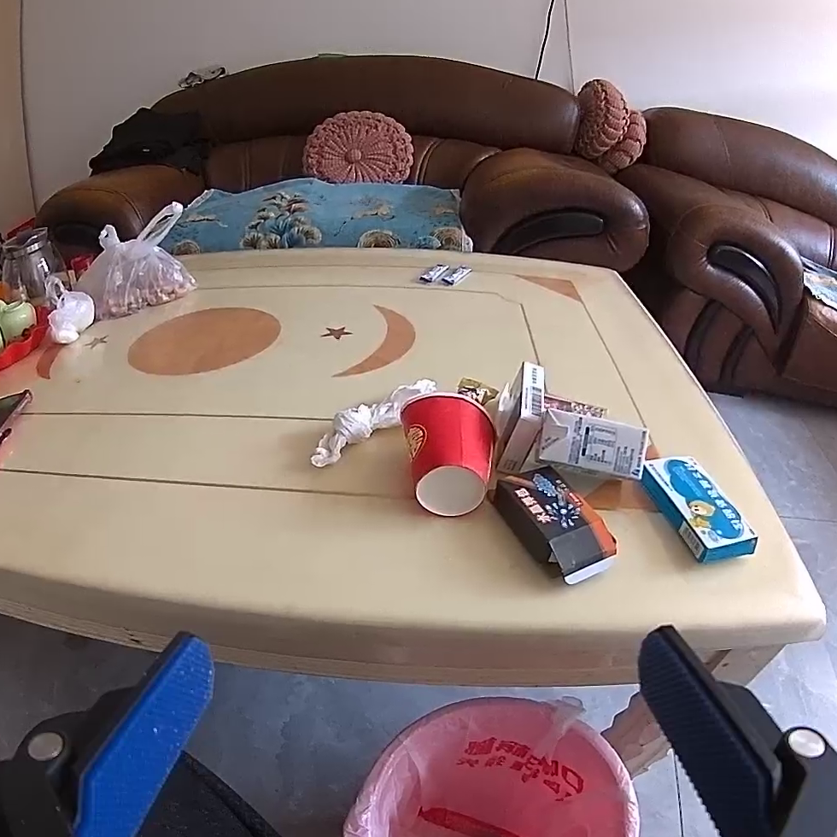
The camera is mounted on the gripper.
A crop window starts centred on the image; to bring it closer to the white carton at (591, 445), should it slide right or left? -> right
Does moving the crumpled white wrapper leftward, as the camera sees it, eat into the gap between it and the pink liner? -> no
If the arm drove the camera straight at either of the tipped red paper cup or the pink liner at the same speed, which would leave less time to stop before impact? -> the tipped red paper cup
